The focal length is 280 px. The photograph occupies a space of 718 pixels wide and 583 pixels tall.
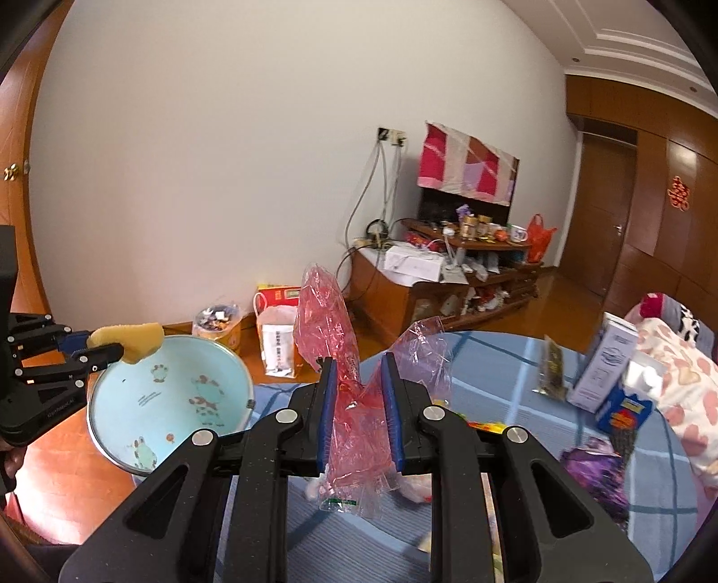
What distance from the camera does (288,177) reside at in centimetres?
121.0

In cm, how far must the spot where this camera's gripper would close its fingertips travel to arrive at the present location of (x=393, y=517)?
14.5

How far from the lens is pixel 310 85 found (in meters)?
1.036

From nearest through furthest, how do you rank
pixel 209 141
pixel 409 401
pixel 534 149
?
pixel 409 401 → pixel 209 141 → pixel 534 149

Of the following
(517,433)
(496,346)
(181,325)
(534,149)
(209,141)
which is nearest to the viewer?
(517,433)

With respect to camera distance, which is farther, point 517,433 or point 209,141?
point 209,141

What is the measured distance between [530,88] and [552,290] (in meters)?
2.158

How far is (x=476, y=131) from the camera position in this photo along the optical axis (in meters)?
1.598

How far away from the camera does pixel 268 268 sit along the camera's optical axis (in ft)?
4.445

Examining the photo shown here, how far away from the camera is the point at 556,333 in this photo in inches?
66.77

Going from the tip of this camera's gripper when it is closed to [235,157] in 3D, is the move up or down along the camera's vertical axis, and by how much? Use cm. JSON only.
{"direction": "up", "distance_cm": 64.9}

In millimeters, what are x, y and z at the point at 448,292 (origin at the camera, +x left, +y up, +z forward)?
(-467, 11, 1341)

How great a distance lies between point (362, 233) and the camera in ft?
5.020

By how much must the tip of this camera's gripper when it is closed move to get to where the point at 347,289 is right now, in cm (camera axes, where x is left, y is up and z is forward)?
(5.1, 6.2, 149.0)

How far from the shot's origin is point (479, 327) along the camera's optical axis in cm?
164.9

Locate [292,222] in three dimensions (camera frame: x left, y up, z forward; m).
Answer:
(0.311, 0.357, 1.316)

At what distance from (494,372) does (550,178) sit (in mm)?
3173

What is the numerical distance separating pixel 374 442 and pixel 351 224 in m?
1.430

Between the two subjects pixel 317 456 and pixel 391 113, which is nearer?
pixel 317 456

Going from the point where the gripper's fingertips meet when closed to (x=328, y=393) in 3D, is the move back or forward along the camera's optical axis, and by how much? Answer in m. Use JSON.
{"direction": "back", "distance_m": 0.038}

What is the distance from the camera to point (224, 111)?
924mm

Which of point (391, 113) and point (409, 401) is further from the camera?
point (391, 113)

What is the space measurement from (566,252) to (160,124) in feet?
14.615

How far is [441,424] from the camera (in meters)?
0.070

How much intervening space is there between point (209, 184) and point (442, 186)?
118.6 cm

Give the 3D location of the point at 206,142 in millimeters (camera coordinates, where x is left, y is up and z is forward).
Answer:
(655, 666, 952)

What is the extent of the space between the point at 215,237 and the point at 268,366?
2.096ft
